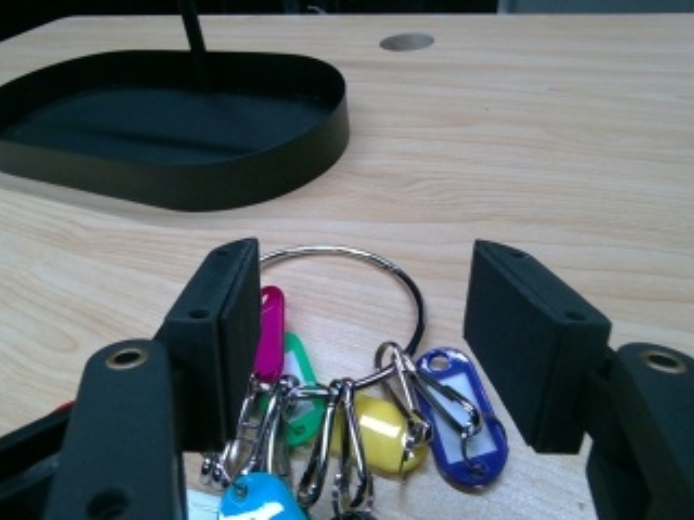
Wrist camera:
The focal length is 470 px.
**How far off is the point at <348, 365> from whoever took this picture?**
17.5 centimetres

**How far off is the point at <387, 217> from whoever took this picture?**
23.9 centimetres

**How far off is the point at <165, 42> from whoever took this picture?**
50.8 centimetres

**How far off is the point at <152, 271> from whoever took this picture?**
22.4 centimetres

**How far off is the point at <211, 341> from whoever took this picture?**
7.1 centimetres

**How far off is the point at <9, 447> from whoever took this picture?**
6.2 centimetres

